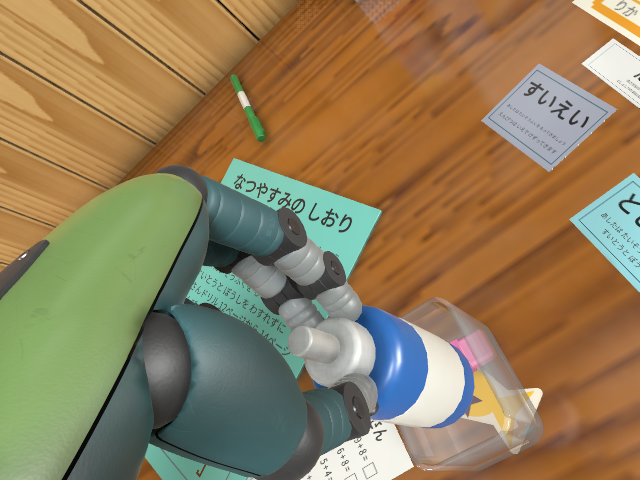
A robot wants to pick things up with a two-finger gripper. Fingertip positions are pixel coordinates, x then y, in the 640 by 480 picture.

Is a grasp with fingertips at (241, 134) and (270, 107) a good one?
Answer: Yes

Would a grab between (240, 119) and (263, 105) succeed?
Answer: Yes

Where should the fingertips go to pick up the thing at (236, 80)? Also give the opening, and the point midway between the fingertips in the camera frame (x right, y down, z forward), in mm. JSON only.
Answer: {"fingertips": [[239, 116], [258, 98]], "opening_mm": 31, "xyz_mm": [-83, -155, 599]}

